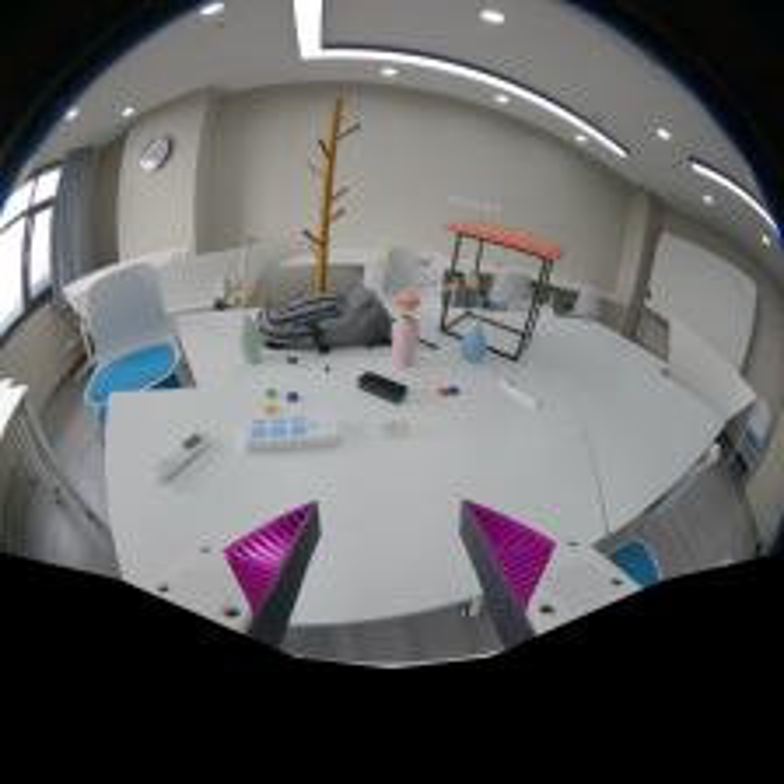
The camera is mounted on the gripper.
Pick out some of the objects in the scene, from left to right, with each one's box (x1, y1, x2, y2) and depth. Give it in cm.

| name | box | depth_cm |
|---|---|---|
| white remote control | [150, 430, 210, 483] | 50.2 |
| green vase | [242, 315, 262, 364] | 84.8 |
| white remote control | [245, 416, 340, 452] | 62.7 |
| gray backpack | [259, 284, 392, 354] | 100.1 |
| pink vase | [392, 315, 420, 368] | 91.6 |
| blue vase | [462, 322, 486, 364] | 103.1 |
| blue and white chair | [490, 270, 532, 312] | 272.5 |
| blue and white chair | [560, 287, 602, 318] | 303.7 |

